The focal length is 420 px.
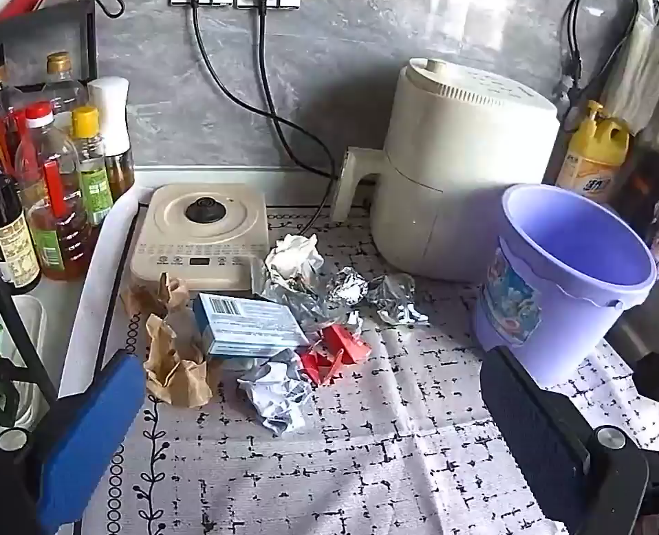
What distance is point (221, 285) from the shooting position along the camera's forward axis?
0.469 m

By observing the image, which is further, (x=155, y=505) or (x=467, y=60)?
(x=467, y=60)

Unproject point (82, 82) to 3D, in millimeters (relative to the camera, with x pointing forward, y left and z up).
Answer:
(471, 341, 250)

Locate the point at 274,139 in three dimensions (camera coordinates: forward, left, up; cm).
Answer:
(62.3, 8.4, 19.4)

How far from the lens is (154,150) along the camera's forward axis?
23.27 inches

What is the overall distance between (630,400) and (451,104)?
421 millimetres

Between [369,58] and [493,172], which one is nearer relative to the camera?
[493,172]

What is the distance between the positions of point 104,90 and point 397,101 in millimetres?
376

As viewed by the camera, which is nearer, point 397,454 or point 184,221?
point 397,454

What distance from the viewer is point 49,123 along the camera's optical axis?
1.197 ft

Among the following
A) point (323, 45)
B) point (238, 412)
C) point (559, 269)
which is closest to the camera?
point (559, 269)

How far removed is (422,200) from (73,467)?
46.5 centimetres

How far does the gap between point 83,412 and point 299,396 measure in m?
0.295

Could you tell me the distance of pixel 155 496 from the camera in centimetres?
28.8

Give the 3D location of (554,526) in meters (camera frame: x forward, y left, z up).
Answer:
(0.296, -0.208, -0.242)

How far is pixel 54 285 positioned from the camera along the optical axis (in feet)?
1.474

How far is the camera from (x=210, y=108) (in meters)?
0.570

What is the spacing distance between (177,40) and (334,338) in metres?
0.443

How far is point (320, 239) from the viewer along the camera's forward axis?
0.602 metres

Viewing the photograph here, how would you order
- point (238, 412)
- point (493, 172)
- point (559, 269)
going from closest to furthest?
point (559, 269) < point (238, 412) < point (493, 172)

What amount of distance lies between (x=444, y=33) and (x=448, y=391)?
1.663 feet

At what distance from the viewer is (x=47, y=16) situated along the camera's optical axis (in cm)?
28.9

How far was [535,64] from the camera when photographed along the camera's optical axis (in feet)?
2.009
